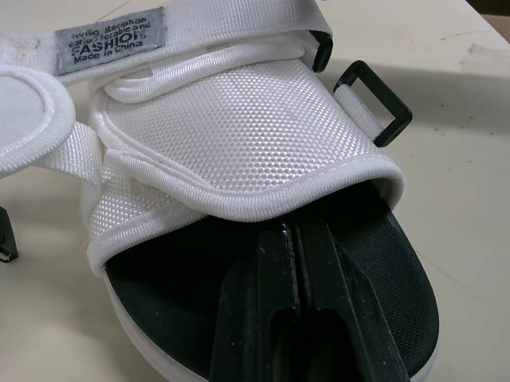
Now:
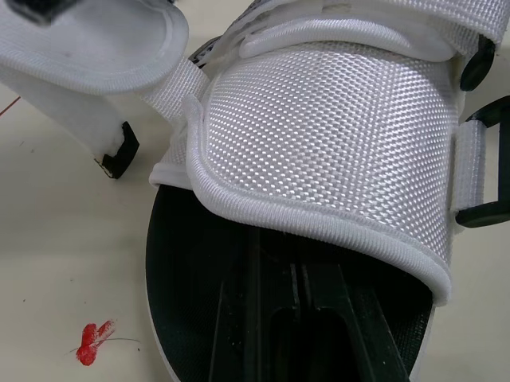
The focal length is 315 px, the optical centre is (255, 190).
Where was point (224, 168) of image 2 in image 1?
moved
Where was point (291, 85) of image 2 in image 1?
moved
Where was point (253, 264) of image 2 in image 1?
on the gripper
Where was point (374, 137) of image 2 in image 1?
moved
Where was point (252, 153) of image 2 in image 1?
moved
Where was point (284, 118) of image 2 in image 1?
moved
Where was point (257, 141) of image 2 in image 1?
moved
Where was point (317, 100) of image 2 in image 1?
moved
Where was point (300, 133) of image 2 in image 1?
moved
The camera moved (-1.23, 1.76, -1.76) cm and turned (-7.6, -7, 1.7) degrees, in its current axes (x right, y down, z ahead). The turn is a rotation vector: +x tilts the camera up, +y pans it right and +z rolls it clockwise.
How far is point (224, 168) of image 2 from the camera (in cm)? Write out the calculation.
Same point in image 1: it moved, so can't triangulate
Estimated depth ≈ 6.8 cm
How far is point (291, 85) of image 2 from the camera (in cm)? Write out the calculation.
Same point in image 1: it moved, so can't triangulate
Estimated depth ≈ 7.4 cm
